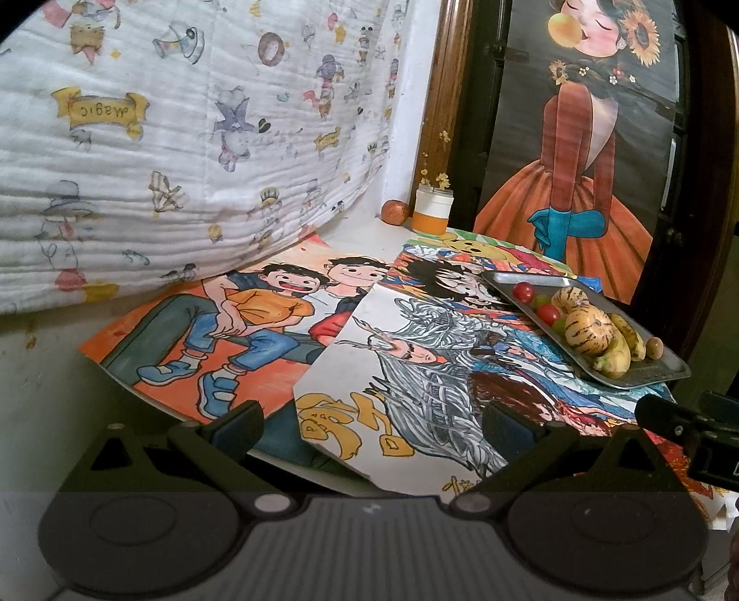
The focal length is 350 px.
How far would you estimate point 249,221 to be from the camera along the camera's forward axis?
29.3cm

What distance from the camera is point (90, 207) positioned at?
0.478ft

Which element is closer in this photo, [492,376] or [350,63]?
[492,376]

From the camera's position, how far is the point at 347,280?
0.392 metres

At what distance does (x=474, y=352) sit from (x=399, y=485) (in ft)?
0.539

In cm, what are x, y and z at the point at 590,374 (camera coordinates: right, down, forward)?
(19.5, 4.8, 26.1)

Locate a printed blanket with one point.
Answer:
(184,138)

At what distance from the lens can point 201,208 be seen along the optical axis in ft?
0.766

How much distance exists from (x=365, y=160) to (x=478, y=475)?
20.24 inches

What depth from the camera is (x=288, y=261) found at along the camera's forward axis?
39.9 cm

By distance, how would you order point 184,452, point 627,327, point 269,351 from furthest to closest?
point 627,327 → point 269,351 → point 184,452

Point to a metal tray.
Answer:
(656, 375)

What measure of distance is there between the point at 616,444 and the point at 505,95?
3.439ft

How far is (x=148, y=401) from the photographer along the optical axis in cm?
15.9

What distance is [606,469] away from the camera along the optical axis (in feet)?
0.199

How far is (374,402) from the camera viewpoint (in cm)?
19.4

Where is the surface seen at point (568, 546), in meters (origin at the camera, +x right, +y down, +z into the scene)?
(0.033, 0.038, 0.041)

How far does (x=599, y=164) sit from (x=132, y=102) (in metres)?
1.088

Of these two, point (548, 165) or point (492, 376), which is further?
point (548, 165)
